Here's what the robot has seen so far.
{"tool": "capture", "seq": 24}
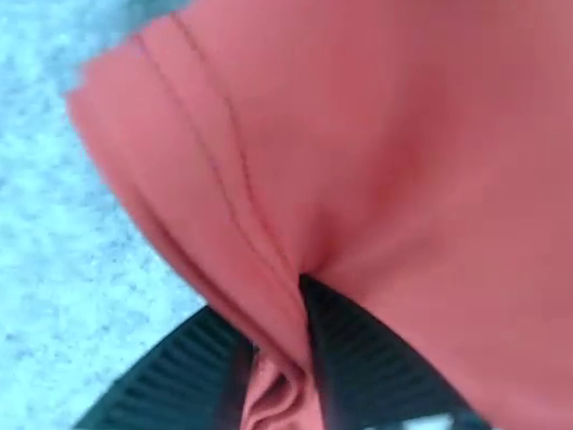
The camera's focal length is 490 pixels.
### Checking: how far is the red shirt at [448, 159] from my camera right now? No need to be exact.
approx. 0.11 m

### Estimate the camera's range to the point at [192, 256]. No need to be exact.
approx. 0.11 m

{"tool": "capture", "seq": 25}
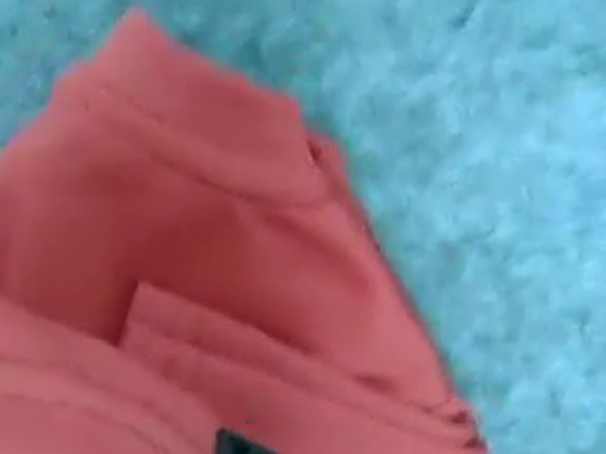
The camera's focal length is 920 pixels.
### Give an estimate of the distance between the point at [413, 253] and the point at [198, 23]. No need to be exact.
approx. 0.08 m

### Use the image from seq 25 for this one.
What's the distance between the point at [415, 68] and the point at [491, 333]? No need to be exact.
approx. 0.07 m

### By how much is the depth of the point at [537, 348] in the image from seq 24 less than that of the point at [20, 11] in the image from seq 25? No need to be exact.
0.11 m

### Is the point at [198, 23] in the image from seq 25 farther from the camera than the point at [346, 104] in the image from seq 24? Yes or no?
yes

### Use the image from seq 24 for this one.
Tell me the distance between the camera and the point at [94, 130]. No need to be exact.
approx. 0.10 m

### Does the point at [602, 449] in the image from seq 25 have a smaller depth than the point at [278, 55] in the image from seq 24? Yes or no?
no

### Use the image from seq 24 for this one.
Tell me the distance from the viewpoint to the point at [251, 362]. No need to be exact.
approx. 0.12 m

